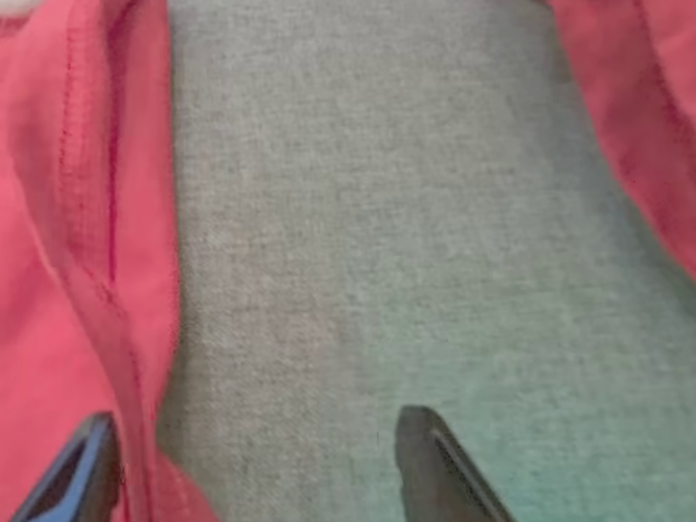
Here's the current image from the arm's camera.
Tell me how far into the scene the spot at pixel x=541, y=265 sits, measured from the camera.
133 mm
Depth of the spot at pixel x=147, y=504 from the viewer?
98 mm
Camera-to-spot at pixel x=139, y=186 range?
139 mm
